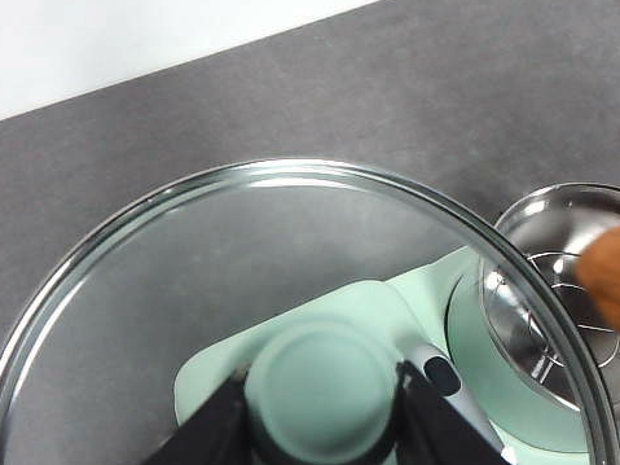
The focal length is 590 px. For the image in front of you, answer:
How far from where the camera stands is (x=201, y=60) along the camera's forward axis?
605 mm

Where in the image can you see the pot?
[586, 321]

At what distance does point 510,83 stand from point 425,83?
0.090 metres

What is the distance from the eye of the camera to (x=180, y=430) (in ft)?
0.307

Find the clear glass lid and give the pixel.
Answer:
(158, 281)

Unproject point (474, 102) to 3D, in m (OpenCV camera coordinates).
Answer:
(0.166, -0.131, 0.595)

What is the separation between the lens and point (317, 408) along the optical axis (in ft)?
0.366

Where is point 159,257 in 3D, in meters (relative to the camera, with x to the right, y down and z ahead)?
(-0.127, 0.021, 0.499)

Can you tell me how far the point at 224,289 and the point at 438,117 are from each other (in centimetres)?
27.3

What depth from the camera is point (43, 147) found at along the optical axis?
0.545 m

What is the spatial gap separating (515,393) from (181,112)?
395mm

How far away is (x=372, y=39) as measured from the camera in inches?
24.82

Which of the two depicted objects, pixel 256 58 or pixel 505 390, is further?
pixel 256 58

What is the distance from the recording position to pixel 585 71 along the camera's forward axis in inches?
24.49

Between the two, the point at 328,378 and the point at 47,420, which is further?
the point at 47,420

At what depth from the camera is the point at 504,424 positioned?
383mm

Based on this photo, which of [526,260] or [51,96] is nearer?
[526,260]

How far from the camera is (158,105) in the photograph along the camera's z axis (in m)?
0.574

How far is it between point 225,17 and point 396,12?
195 mm
